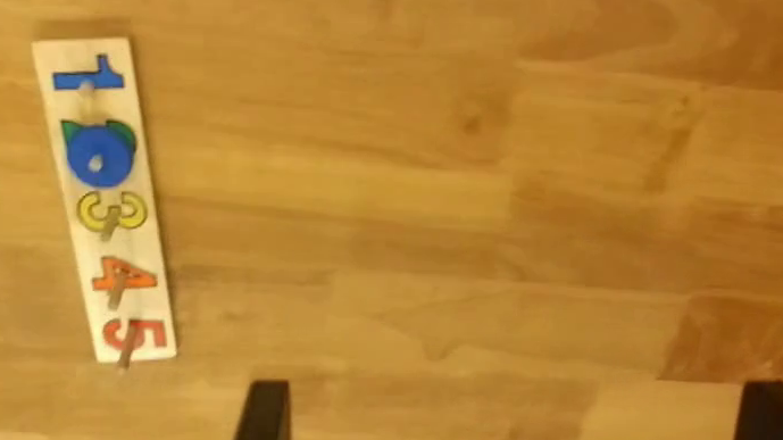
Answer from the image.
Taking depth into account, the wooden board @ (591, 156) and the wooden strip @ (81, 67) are 325 mm apart.
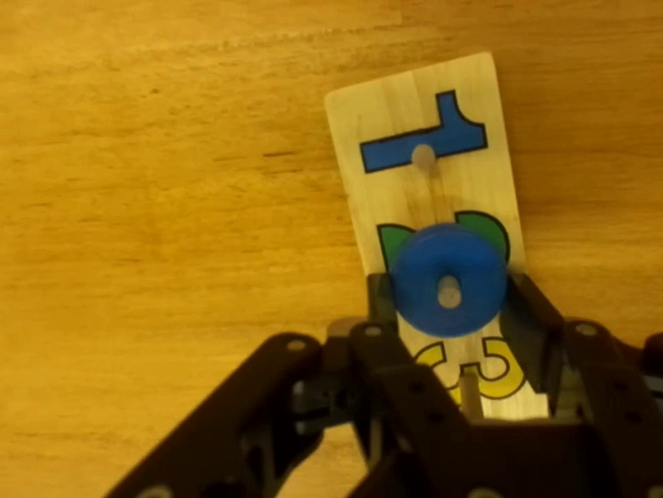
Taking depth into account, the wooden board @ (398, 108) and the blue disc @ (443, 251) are 49 mm apart.
